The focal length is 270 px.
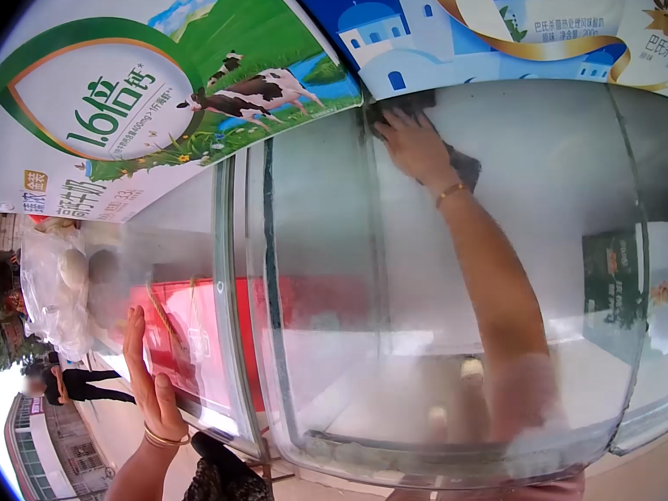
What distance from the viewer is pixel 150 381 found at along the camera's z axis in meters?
0.192

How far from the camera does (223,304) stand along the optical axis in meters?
0.175

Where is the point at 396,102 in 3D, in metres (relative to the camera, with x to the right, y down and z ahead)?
(0.109, -0.271, 0.425)

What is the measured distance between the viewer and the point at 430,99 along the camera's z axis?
0.398m

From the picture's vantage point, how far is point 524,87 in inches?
12.89

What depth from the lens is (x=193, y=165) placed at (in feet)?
0.588

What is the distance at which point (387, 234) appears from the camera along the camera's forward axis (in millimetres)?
427

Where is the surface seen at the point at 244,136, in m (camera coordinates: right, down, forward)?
(-0.058, -0.072, 0.153)

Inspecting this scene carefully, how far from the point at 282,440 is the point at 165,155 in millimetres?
219

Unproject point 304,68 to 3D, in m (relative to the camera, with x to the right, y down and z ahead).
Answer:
(-0.014, -0.081, 0.099)

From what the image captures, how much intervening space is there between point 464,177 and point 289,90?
1.133 feet

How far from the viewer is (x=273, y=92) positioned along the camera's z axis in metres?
0.114

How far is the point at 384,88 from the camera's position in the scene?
0.409ft

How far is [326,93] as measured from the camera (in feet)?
0.395
